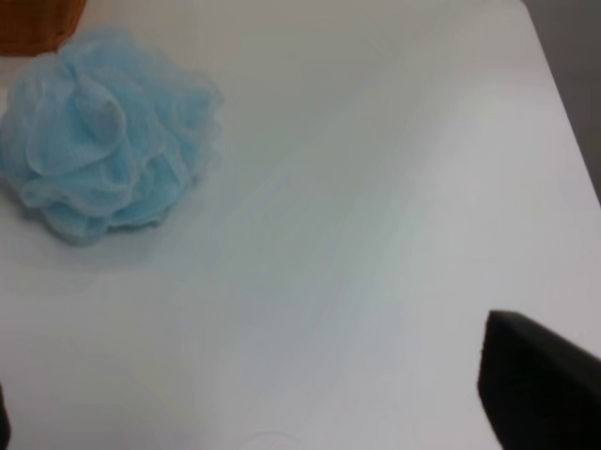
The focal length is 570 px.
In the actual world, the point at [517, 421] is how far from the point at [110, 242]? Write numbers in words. Eleven inches.
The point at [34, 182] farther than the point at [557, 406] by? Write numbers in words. Eight inches.
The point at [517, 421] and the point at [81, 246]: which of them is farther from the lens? The point at [81, 246].
